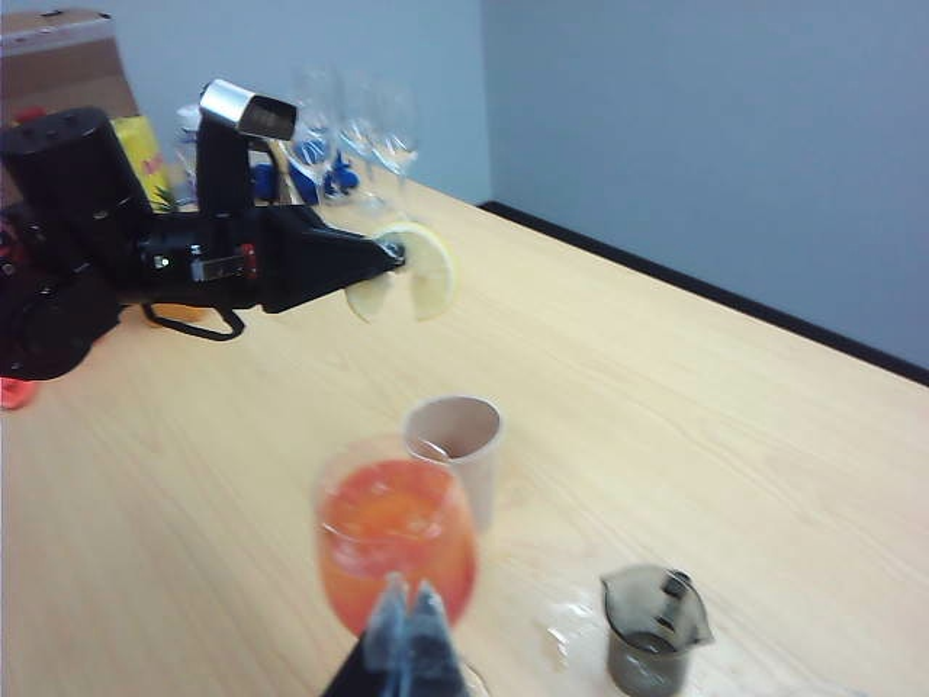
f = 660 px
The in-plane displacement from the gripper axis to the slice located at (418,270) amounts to 2.9 cm to the left and 8.5 cm down.
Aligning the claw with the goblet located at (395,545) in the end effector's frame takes 2.7 cm to the left and 14.1 cm down.
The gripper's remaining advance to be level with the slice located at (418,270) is 29.5 cm.
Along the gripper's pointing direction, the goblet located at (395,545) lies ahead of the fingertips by 13.6 cm.
